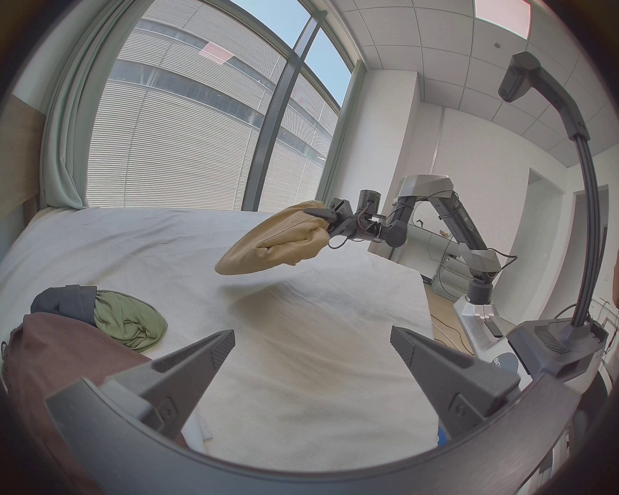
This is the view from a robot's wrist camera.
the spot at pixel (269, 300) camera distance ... 0.39 m
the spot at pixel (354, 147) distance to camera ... 1.99 m
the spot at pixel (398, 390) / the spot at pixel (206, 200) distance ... 1.54 m
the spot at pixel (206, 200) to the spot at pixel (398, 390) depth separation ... 0.97 m
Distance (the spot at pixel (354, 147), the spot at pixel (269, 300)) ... 2.28 m
